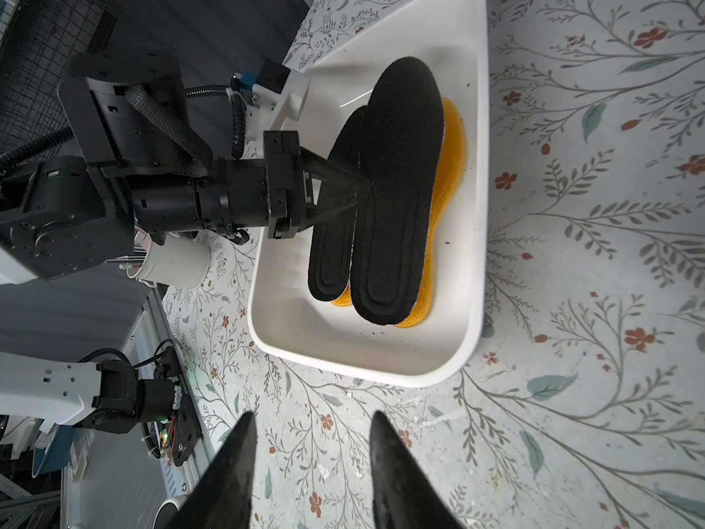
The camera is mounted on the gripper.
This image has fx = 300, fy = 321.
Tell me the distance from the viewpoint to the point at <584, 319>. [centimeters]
23.4 centimeters.

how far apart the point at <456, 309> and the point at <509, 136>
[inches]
6.2 inches.

